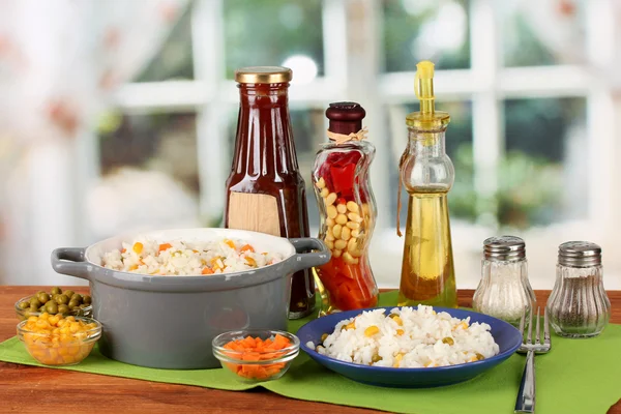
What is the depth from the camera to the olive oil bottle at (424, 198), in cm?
170.9
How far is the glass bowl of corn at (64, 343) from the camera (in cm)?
157.6
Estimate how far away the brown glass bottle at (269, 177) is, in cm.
173.0
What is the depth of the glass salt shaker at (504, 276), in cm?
167.5
